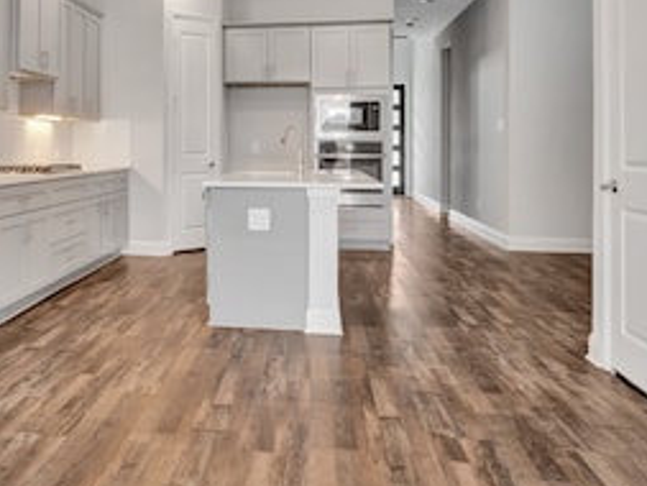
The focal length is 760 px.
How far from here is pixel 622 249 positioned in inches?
154

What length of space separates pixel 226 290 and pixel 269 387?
119 centimetres

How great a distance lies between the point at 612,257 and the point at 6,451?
2918 mm

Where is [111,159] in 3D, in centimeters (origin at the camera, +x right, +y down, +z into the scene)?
(-207, -81, 719)

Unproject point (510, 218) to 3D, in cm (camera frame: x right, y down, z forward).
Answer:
(184, -28, 849)

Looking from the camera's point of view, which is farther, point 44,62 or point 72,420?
point 44,62

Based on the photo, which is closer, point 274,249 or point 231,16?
point 274,249

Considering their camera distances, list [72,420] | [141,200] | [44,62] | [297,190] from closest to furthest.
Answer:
[72,420]
[297,190]
[44,62]
[141,200]

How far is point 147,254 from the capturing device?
7.28 m

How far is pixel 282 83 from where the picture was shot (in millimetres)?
8302

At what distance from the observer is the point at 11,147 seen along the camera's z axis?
5674mm

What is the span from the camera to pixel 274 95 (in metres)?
8.62

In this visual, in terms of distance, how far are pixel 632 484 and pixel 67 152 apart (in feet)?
18.6

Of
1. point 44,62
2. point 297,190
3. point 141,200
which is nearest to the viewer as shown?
point 297,190

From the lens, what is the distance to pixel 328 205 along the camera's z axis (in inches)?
176

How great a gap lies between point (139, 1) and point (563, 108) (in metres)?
4.42

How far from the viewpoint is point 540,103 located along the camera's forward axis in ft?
27.4

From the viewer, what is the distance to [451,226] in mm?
10938

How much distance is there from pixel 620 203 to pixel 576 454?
1.40m

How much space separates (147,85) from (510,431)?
5143mm

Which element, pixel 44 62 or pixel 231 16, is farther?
pixel 231 16

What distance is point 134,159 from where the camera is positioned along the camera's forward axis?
284 inches

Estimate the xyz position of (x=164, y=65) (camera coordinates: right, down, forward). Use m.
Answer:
(-1.53, -1.72, 7.16)
